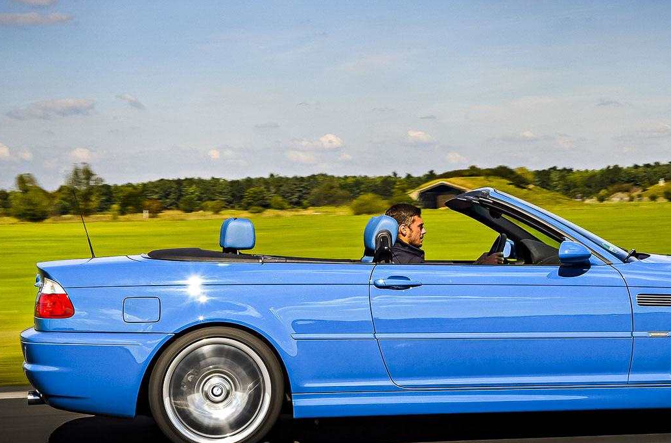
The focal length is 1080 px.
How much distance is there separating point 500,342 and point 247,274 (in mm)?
1447

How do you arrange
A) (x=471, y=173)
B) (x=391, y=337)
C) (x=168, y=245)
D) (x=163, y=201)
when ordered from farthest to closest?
(x=168, y=245) → (x=163, y=201) → (x=471, y=173) → (x=391, y=337)

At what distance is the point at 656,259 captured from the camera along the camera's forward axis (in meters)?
6.52

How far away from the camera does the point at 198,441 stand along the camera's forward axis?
19.7 feet

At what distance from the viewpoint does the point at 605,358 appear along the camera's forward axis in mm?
5967

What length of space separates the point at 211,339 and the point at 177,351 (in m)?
0.19

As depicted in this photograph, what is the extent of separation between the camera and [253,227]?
674 cm

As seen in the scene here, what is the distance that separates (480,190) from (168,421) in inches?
90.6

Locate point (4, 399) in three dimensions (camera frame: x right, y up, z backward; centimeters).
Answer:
(-239, -129, -803)

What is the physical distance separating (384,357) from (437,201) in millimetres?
1262

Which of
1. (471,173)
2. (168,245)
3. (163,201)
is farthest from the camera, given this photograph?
(168,245)

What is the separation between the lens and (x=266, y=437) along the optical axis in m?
6.45

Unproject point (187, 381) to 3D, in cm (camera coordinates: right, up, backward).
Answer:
(-80, -87, -599)

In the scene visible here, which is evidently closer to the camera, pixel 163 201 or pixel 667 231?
pixel 163 201

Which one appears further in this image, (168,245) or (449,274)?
(168,245)

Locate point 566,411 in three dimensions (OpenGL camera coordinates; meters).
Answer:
(1.49, -1.23, -6.90)

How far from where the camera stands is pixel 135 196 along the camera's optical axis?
47.4 m

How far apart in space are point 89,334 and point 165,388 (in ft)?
1.65

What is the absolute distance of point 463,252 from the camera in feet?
129

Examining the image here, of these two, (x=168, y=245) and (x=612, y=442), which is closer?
(x=612, y=442)

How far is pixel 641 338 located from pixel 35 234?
78.6m

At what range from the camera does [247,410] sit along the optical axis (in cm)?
600

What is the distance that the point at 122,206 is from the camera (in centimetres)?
5520
